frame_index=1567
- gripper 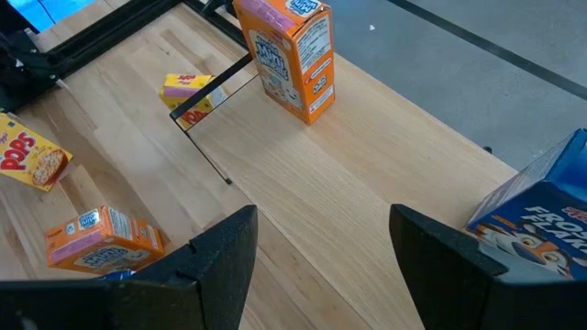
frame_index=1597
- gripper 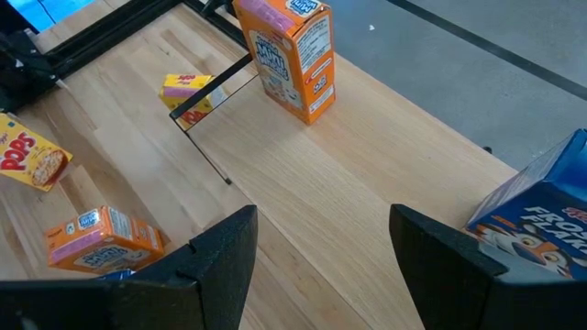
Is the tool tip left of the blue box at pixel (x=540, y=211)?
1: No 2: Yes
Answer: 2
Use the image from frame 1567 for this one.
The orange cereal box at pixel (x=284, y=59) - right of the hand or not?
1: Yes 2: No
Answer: 2
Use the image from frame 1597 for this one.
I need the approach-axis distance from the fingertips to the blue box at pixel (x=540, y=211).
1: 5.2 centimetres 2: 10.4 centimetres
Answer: 1
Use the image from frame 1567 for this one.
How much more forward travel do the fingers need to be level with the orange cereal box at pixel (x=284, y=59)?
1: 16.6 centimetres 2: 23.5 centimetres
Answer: 1
